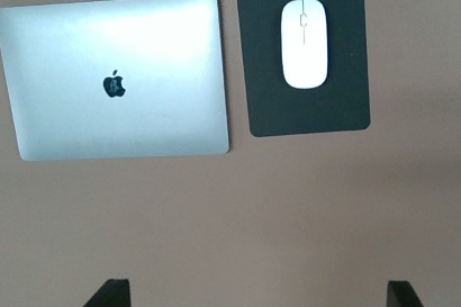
> If a horizontal line sweeps down the photo from its top edge, which would it touch first, the silver laptop or the mouse?
the mouse
> If the silver laptop and the mouse were moved into a crowded drawer, which would need the larger clear patch, the silver laptop or the mouse?
the silver laptop
> Of the silver laptop and the mouse, how many sit further right in the photo than the mouse: one or none?
none
> Which way would a fan aimed from the mouse at the silver laptop push the air, left or right as seen by the camera?
left
> If a gripper can open just wide enough to grasp the silver laptop, can it open wide enough to grasp the mouse?
yes
